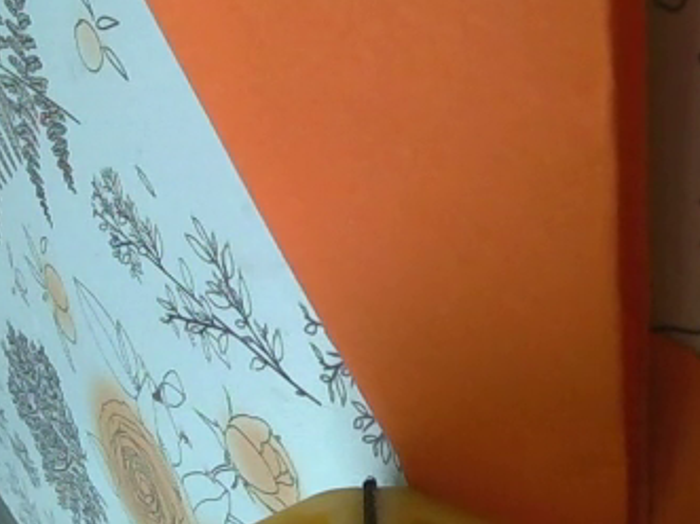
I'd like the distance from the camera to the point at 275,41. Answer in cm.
7.7
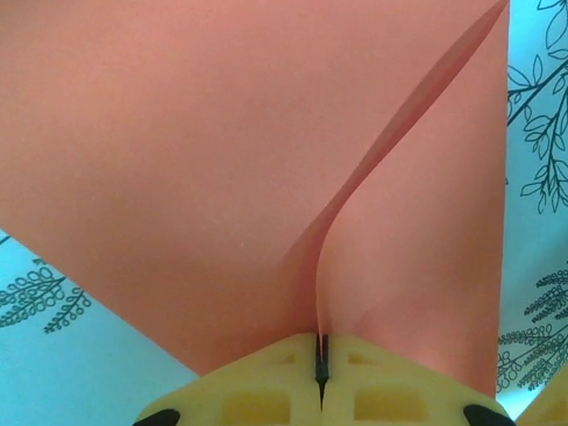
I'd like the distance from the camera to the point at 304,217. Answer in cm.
8.8
